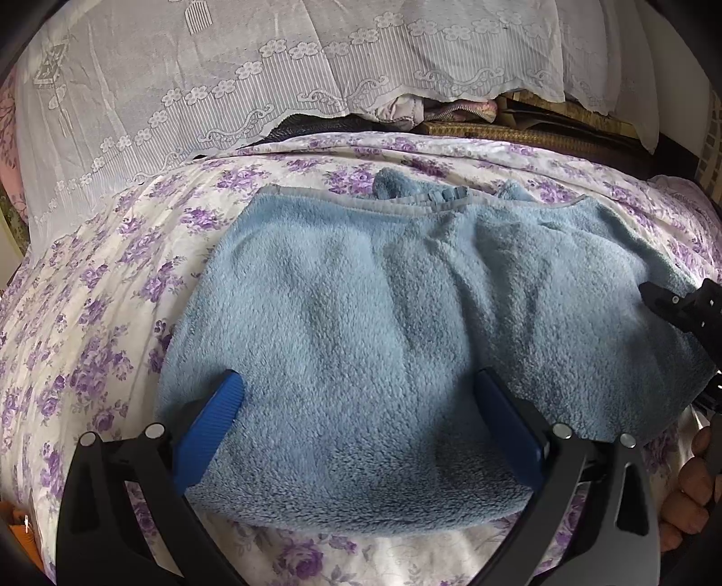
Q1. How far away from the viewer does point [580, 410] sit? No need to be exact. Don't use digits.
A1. Eight centimetres.

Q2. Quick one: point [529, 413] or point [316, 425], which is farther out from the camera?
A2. Point [316, 425].

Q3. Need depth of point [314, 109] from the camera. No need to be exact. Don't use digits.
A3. Forty-four centimetres.

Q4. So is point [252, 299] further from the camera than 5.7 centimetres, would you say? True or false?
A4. True.

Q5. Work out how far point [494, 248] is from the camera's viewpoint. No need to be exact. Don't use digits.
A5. Fourteen centimetres.

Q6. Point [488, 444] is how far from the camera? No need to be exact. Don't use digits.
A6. Nine centimetres.

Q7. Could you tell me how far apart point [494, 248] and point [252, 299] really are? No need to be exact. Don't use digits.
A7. Fourteen centimetres.

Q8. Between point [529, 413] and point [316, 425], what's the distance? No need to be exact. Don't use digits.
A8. Eight centimetres.

